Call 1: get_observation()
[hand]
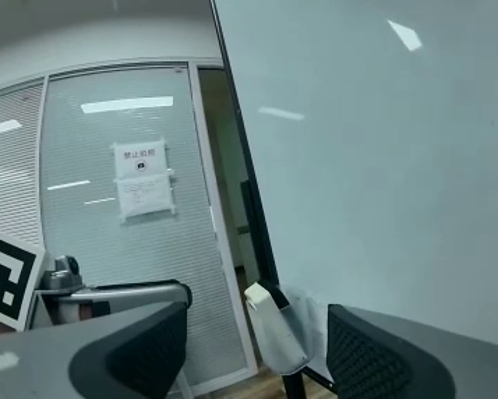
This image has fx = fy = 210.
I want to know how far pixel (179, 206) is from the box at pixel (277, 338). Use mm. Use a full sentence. Measured point to point, pixel (179, 206) and the box at pixel (277, 338) are 1150 millimetres apart.
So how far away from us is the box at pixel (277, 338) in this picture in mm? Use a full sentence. In this image, the depth of the box at pixel (277, 338) is roughly 218 millimetres.
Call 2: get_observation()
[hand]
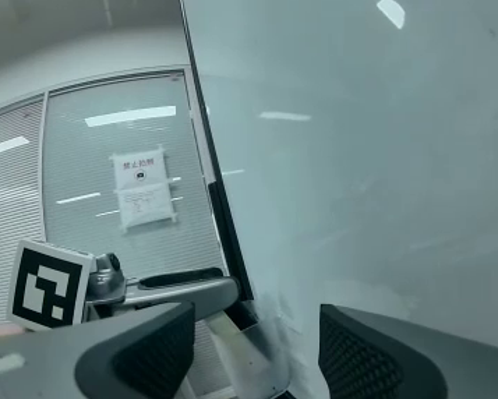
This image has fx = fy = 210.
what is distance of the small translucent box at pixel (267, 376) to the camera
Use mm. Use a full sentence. From where the picture was taken, the small translucent box at pixel (267, 376) is about 174 millimetres away.
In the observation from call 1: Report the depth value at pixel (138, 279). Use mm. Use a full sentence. Pixel (138, 279) appears at a camera distance of 1104 millimetres.
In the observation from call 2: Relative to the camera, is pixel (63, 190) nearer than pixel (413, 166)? nope
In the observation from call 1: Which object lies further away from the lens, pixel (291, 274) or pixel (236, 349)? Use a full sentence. Looking at pixel (291, 274) and pixel (236, 349), the one further back is pixel (236, 349).
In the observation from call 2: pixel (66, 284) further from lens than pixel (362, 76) yep
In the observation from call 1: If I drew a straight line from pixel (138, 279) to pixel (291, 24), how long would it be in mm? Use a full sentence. A straight line from pixel (138, 279) to pixel (291, 24) would be 1317 millimetres long.
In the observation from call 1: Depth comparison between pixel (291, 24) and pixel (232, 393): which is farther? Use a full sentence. Of pixel (291, 24) and pixel (232, 393), the more remote from the camera is pixel (232, 393).
